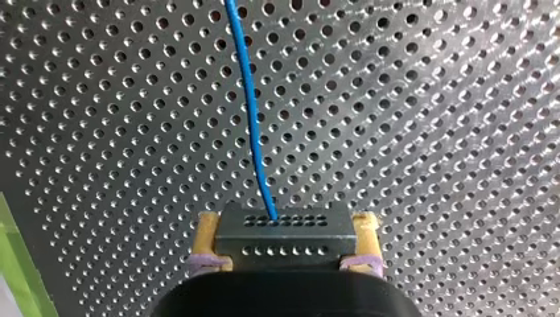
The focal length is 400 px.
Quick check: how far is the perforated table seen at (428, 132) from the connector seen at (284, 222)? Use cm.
23.7cm.
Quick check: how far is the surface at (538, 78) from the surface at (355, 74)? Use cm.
13.4cm.
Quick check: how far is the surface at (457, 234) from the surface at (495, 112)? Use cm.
11.6cm.
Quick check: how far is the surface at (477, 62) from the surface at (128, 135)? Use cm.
28.3cm.
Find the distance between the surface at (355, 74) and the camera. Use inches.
12.0in.
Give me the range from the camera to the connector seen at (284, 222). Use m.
0.120m.
